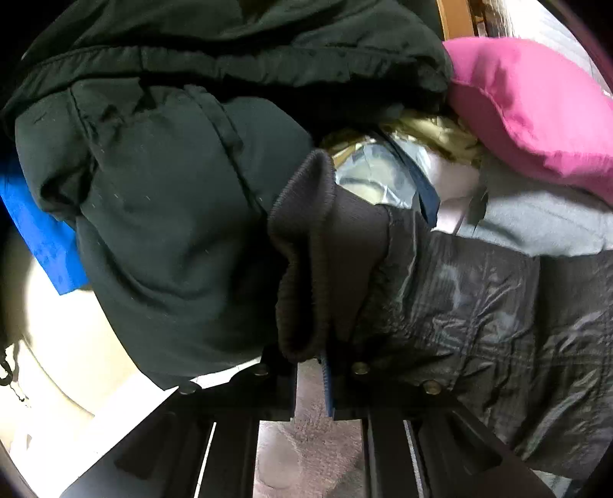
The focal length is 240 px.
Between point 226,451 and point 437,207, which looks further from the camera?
point 437,207

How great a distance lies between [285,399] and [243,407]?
1.5cm

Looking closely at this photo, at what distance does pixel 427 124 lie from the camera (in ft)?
0.595

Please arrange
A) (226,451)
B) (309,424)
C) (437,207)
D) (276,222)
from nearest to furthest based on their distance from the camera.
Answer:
(226,451) → (276,222) → (309,424) → (437,207)

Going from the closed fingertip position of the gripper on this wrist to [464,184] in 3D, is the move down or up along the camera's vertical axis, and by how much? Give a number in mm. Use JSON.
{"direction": "up", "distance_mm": 117}

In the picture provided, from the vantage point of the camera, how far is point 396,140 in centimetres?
19.1

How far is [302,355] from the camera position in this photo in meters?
0.091

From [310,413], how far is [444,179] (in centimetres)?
23.4

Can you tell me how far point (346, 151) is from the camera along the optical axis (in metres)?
0.192

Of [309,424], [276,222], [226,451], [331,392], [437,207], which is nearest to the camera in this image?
[226,451]

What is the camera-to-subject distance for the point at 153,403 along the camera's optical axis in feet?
0.549

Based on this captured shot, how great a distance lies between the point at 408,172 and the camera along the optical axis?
0.181 meters

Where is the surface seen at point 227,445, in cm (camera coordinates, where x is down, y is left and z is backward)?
(4.7, 2.0, -4.4)

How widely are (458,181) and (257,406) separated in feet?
0.829

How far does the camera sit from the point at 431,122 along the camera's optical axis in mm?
182

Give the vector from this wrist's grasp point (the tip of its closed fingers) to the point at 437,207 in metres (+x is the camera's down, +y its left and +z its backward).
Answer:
(-0.084, -0.117, -0.054)

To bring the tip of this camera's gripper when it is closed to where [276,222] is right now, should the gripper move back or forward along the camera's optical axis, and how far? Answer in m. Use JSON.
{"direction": "back", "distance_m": 0.033}

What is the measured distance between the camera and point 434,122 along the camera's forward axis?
182 millimetres

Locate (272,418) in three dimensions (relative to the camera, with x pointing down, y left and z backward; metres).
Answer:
(0.051, 0.011, -0.064)

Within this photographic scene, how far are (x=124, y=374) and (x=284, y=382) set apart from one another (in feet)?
0.826

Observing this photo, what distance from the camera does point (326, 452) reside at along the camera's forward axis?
0.113 m

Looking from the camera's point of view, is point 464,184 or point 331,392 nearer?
point 331,392

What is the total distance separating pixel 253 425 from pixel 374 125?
23.8cm

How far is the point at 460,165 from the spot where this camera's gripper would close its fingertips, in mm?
225

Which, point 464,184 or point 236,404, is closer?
point 236,404

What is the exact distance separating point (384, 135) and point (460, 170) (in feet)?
0.303

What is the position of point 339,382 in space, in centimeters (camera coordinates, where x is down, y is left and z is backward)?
(4.3, -1.1, -7.6)
